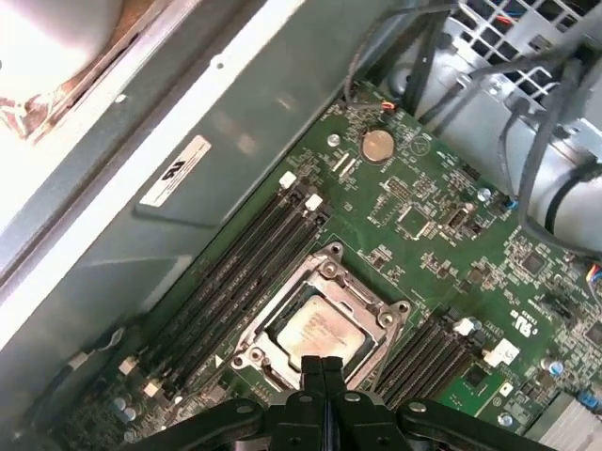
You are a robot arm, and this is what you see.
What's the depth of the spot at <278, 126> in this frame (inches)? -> about 7.5in
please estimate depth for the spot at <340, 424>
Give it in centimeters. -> about 10.4cm
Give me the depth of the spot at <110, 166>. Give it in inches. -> about 3.5in
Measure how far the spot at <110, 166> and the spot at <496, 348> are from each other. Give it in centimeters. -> about 23.8cm
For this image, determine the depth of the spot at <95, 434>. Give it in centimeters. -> about 23.6cm
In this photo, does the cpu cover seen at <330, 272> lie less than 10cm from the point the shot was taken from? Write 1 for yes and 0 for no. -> 0
